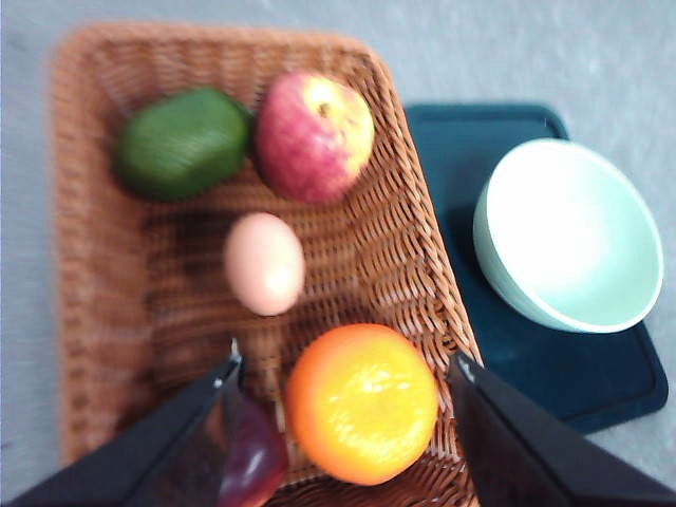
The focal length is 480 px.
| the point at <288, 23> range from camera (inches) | 15.4 |
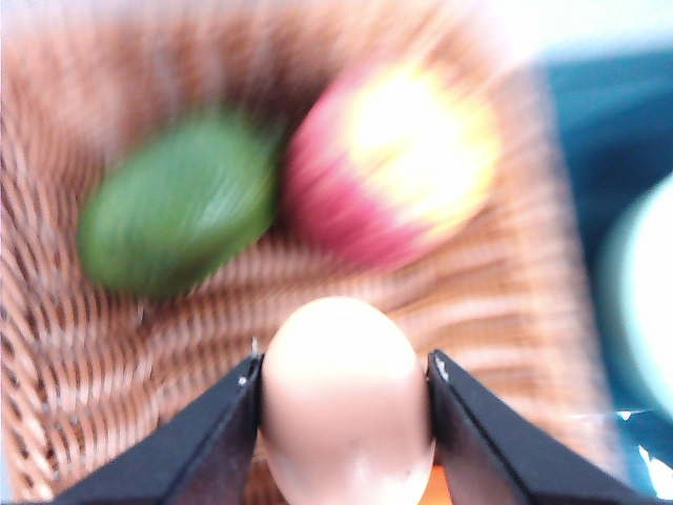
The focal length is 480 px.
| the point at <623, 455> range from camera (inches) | 9.9 |
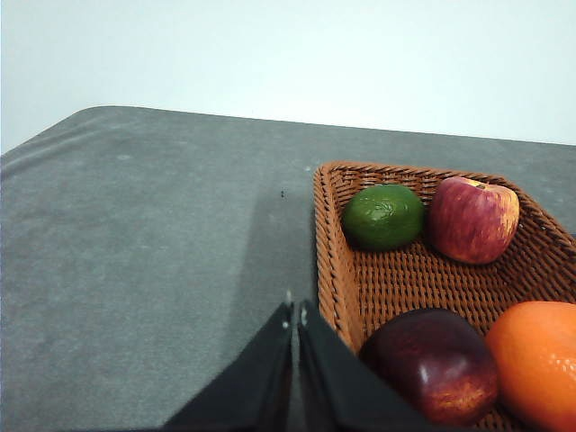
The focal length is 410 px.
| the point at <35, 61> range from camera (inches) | 26.7 |
